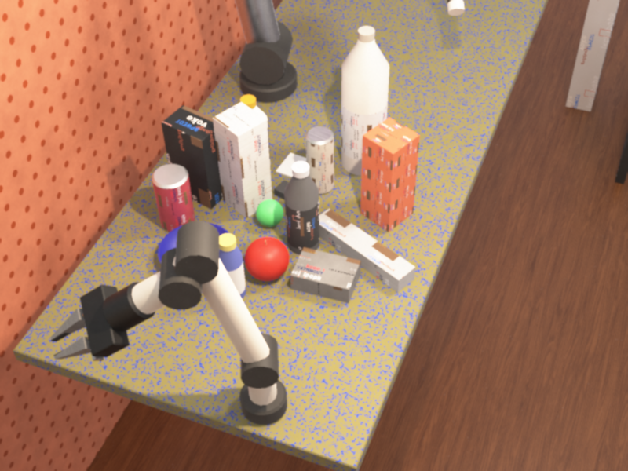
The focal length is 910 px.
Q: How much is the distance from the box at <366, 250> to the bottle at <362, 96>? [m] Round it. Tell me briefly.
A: My estimate is 0.3 m.
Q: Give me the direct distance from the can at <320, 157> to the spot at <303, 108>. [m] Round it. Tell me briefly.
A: I get 0.3 m.
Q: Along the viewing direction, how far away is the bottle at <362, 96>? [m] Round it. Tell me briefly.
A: Around 1.7 m.
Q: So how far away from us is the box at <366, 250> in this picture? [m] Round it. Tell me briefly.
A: 1.6 m, roughly.
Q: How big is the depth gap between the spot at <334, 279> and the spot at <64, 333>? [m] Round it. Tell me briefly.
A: Approximately 0.3 m.
